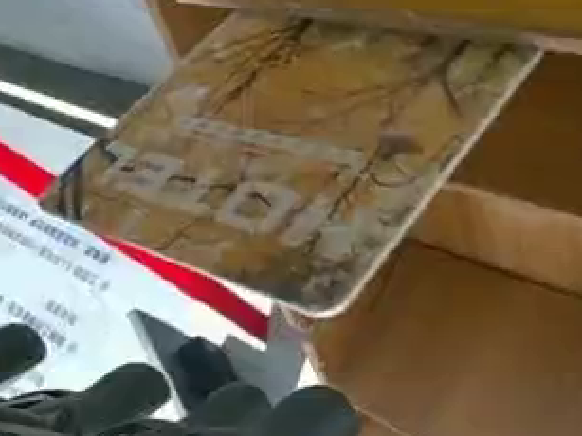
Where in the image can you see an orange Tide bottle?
I can't answer that: there isn't an orange Tide bottle in the photo.

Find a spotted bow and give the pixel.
I can't spot any spotted bow.

